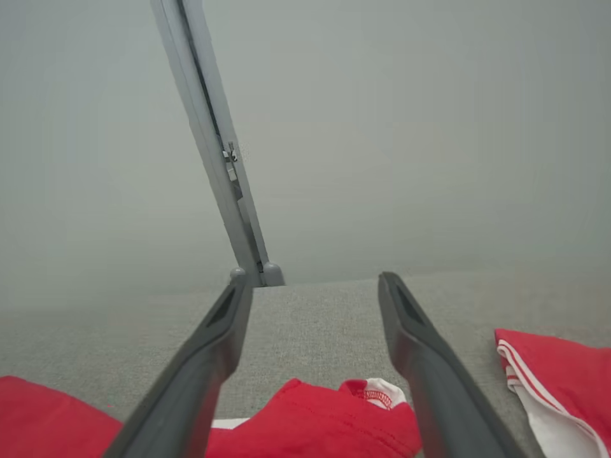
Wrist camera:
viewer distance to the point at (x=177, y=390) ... 61 millimetres
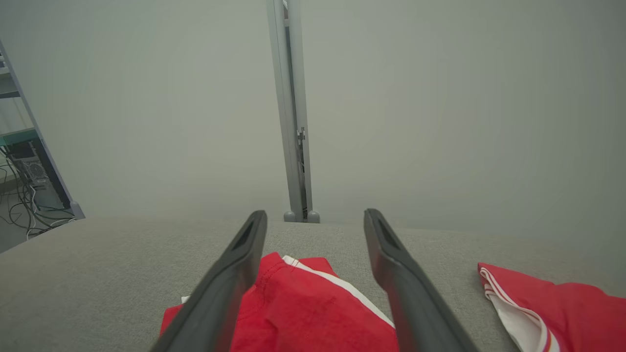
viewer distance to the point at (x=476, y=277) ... 300 millimetres
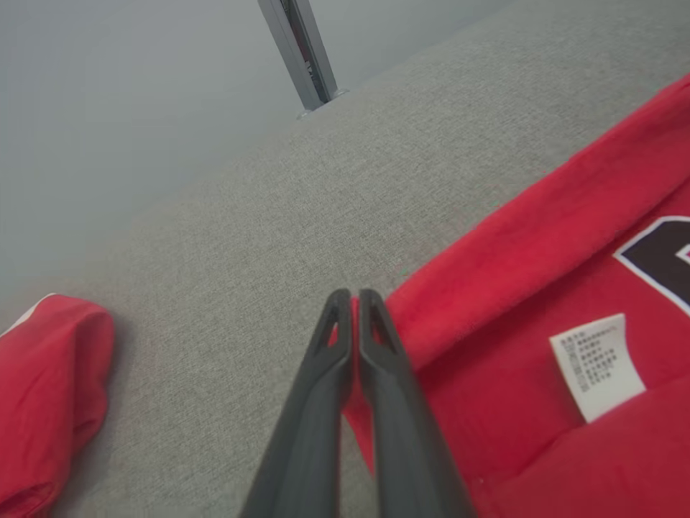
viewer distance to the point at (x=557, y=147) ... 197 millimetres
